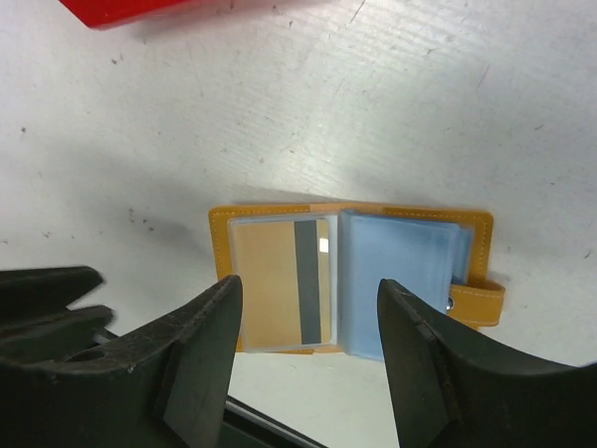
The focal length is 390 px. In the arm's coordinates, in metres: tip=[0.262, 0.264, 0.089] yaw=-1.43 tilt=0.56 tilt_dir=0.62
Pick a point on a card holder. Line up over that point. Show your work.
Card holder: at (476, 298)
Spot straight below the gripper: (349, 222)
Gap right in the image ≈ 0.071 m
Gap up in the image ≈ -0.034 m
Image right, in the arm's axes = (cos(yaw), sin(yaw)) = (cos(-1.43), sin(-1.43)) = (0.140, -0.990)
Image up, in the arm's axes = (-sin(yaw), cos(yaw)) = (0.990, 0.140)
Move = gap right × image right + gap up × image up = 0.071 × (0.140, -0.990) + (-0.034) × (0.990, 0.140) = (-0.024, -0.075) m
Goal = tip + move = (0.262, 0.264) + (-0.024, -0.075) = (0.238, 0.189) m
Distance to move = √((-0.024)² + (-0.075)²) = 0.079 m
Lined up before the move (within 0.02 m)? 0.079 ≥ 0.02, so no
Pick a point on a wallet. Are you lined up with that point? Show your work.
Wallet: at (310, 263)
Spot straight below the gripper: (349, 222)
Gap right in the image ≈ -0.022 m
Gap up in the image ≈ -0.027 m
Image right, in the arm's axes = (cos(yaw), sin(yaw)) = (cos(-1.43), sin(-1.43)) = (0.140, -0.990)
Image up, in the arm's axes = (-sin(yaw), cos(yaw)) = (0.990, 0.140)
Move = gap right × image right + gap up × image up = -0.022 × (0.140, -0.990) + (-0.027) × (0.990, 0.140) = (-0.030, 0.018) m
Goal = tip + move = (0.262, 0.264) + (-0.030, 0.018) = (0.232, 0.282) m
Distance to move = √((-0.030)² + 0.018²) = 0.035 m
Lined up (within 0.02 m)? 0.035 ≥ 0.02, so no
